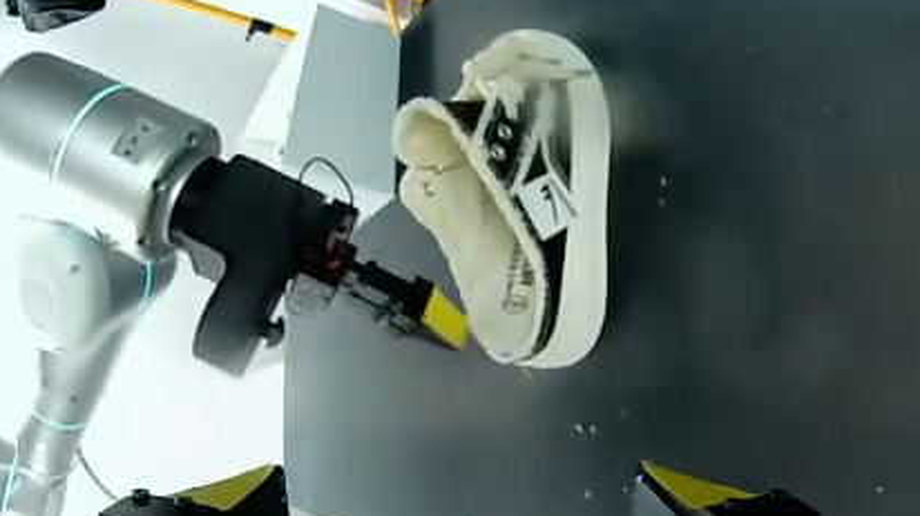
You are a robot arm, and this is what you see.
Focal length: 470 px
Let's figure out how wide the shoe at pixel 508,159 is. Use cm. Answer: 13.6 centimetres
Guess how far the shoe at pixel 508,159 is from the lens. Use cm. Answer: 26.4 centimetres
